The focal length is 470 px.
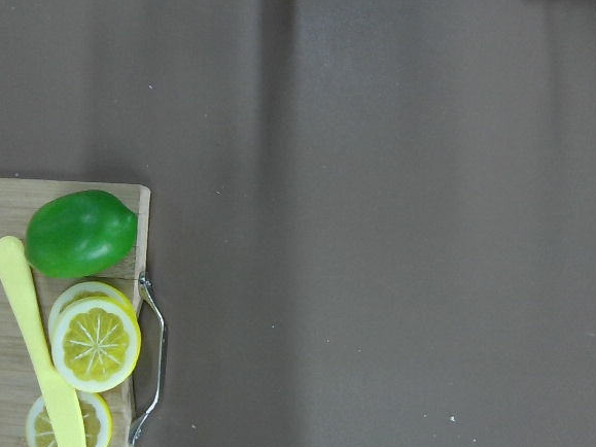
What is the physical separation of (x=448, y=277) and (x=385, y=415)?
104 mm

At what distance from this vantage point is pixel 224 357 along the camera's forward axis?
1.084 ft

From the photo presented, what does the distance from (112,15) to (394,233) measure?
258 mm

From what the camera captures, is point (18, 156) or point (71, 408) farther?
point (18, 156)

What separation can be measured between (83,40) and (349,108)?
0.658 ft

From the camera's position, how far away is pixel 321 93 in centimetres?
33.7

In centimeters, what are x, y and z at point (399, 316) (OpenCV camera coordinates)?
(7.0, 6.4, 32.6)

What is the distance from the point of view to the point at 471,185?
32.8 centimetres

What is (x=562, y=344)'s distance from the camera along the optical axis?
32.0cm

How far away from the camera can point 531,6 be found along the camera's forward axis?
0.333m

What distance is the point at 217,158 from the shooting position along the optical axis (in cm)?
33.8

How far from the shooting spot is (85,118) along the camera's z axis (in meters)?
0.344

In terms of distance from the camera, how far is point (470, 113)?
331 mm

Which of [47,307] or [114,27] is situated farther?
[114,27]

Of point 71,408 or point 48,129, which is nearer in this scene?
point 71,408

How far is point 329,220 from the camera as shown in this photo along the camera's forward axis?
332mm

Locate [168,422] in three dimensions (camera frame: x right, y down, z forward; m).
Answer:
(-0.091, 0.139, 0.330)

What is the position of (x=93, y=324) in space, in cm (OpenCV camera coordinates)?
(-13.2, 6.5, 30.4)

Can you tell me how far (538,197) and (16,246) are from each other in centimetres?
35.5

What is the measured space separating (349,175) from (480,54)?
4.90 inches

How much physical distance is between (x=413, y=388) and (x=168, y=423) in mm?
171
